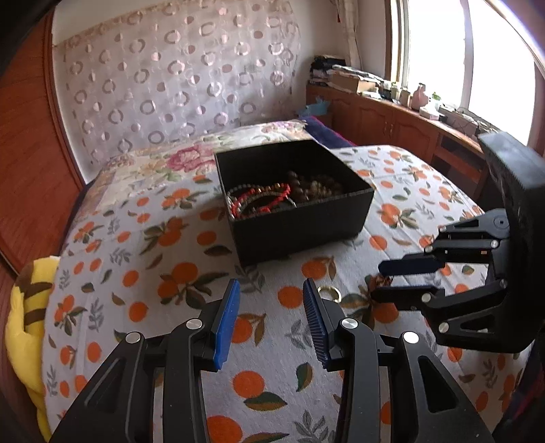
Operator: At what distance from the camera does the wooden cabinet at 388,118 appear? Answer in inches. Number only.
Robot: 46.0
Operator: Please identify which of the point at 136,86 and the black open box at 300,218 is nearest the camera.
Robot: black open box at 300,218
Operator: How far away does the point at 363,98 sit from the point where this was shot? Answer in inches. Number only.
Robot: 50.7
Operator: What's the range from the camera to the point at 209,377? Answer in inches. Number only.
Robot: 4.6
